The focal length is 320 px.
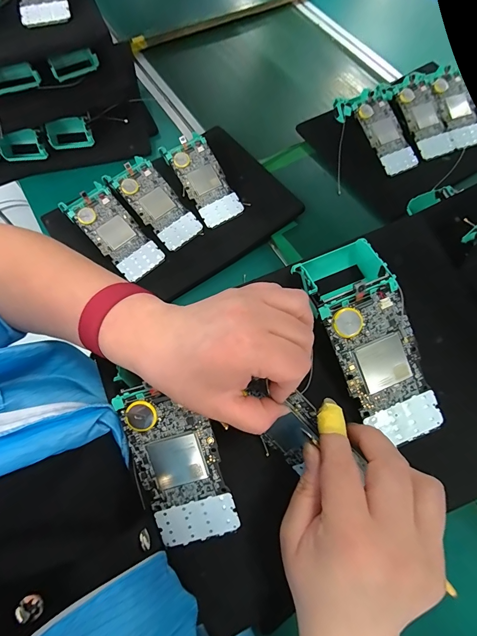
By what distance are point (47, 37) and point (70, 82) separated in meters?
0.064

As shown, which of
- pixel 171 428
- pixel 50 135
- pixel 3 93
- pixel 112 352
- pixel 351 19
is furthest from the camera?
pixel 351 19

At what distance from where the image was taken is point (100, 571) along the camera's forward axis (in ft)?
0.631

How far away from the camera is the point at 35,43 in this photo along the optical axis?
43.1 centimetres

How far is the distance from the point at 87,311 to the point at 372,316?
22.2cm

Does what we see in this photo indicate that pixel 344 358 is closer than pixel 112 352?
No

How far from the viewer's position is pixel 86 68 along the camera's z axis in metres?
0.494

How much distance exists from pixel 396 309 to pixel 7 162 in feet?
2.100

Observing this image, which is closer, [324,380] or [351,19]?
[324,380]

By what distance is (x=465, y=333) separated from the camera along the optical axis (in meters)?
0.304

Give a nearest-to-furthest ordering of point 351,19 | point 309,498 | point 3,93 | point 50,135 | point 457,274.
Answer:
point 309,498, point 457,274, point 3,93, point 50,135, point 351,19

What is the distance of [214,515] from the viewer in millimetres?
265

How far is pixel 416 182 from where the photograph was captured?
0.527 meters

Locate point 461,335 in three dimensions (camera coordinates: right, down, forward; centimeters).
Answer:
(21.1, 1.7, 30.3)

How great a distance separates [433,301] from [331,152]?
1.255ft

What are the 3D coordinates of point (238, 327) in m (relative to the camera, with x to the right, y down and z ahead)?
(0.000, 0.006, 0.185)

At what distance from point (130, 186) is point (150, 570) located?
464mm

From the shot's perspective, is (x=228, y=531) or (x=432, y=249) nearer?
(x=228, y=531)

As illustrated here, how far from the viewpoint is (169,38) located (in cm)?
70.0

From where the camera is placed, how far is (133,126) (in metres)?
0.567

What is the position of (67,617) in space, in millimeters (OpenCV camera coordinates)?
(-91, 159, 169)

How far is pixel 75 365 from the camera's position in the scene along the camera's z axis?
0.326 metres

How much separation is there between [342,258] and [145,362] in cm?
20.6
